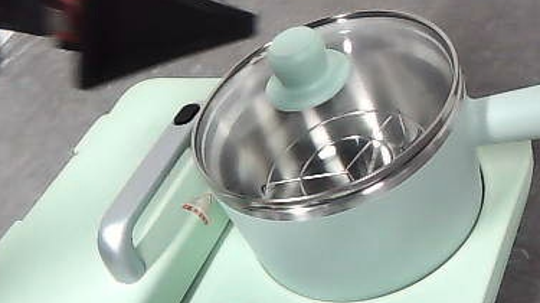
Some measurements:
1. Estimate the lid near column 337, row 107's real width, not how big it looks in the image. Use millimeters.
97
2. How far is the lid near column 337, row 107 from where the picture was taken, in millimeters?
353
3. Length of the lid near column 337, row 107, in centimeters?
15.1
